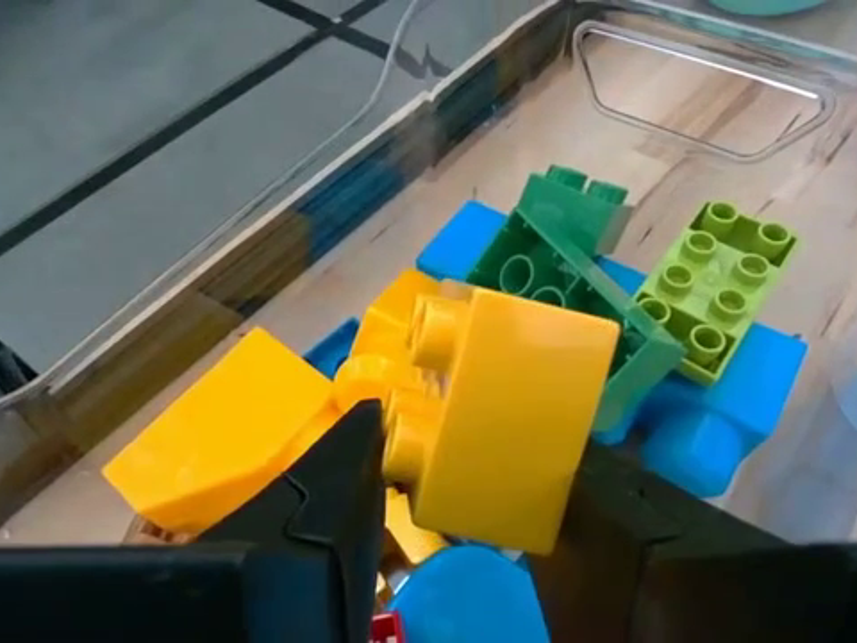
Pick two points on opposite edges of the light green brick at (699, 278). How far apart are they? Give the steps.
Actual size ≈ 3.1 cm
Endpoints: (665, 257), (756, 314)
Apparent size = √((756 − 665)² + (314 − 257)²) = 107 px
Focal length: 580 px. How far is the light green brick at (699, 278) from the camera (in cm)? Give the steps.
Distance from the camera = focal length × actual size / apparent size = 580 × 3.1 / 107 = 16.8 cm
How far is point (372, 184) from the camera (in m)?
0.279
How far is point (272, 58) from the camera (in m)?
1.982
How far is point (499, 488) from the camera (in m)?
0.078
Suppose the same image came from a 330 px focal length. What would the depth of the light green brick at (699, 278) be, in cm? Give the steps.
Distance from the camera = focal length × actual size / apparent size = 330 × 3.1 / 107 = 9.6 cm
